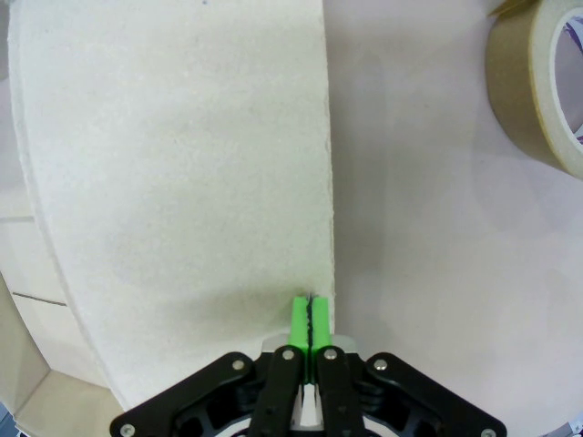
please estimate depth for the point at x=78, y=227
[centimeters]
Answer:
11.0 centimeters
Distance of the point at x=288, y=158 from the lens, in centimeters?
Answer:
11.6 centimeters
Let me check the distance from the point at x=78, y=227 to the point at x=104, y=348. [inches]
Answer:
2.5 inches
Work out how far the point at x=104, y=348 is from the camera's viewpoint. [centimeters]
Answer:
13.3 centimeters
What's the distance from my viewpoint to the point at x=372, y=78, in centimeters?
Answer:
16.1 centimeters
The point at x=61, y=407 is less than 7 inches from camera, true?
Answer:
nope
